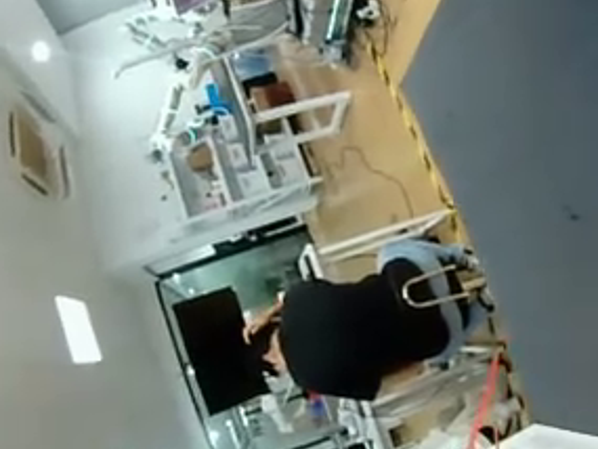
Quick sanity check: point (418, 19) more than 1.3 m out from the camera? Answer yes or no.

yes

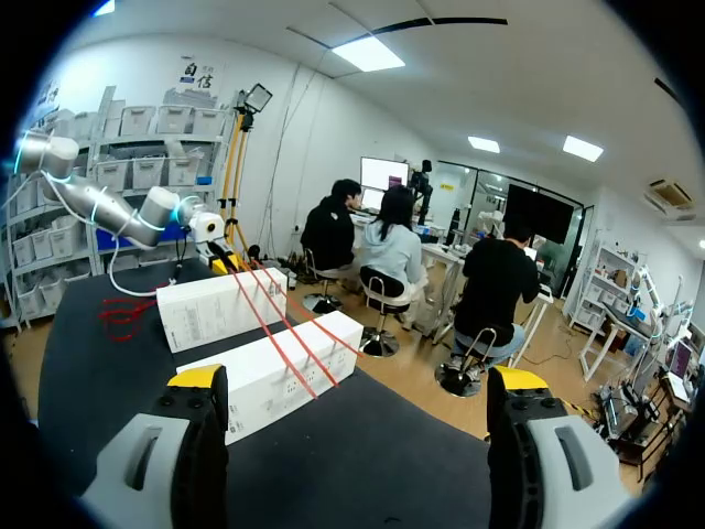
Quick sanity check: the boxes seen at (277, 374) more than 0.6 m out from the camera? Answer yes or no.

no

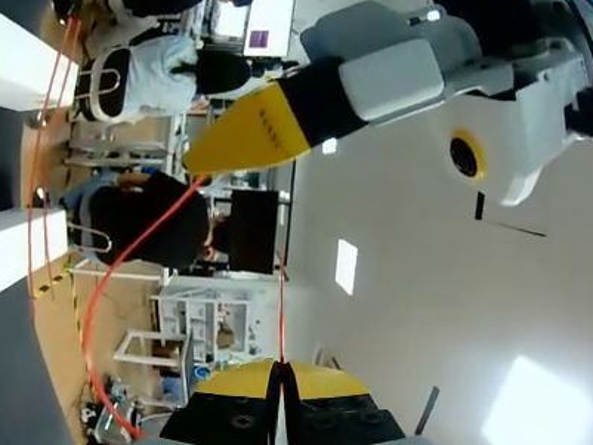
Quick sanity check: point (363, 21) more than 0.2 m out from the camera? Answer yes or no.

no

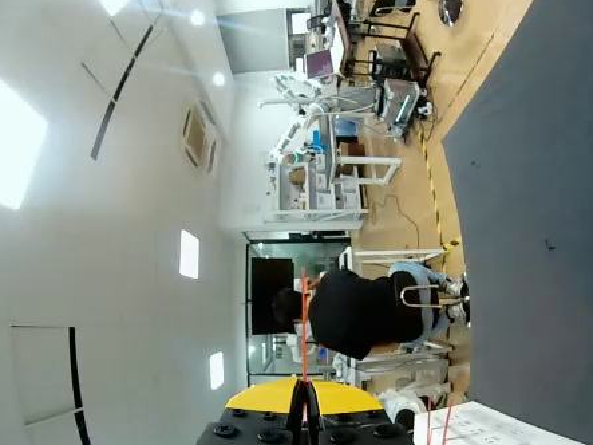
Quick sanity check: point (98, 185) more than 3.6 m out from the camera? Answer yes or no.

no

